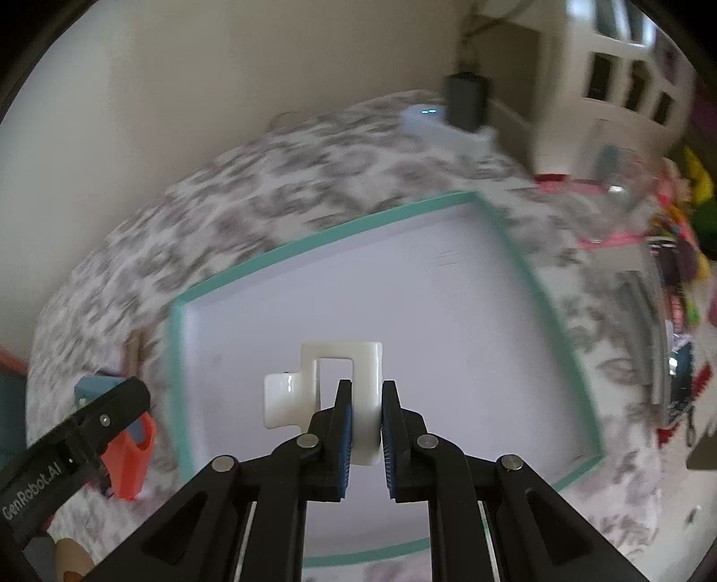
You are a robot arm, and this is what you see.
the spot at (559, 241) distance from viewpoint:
211 mm.
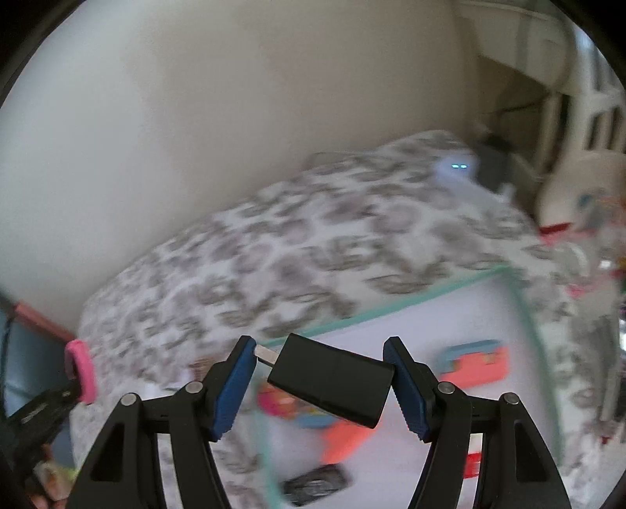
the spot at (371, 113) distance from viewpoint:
376 mm.
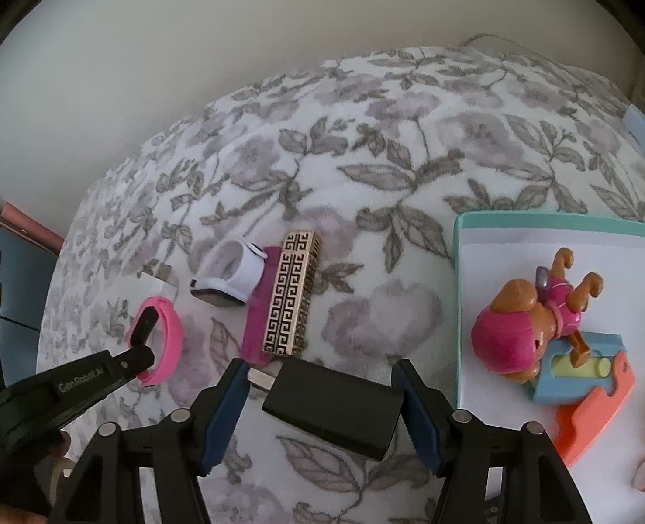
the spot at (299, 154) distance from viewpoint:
234 mm.
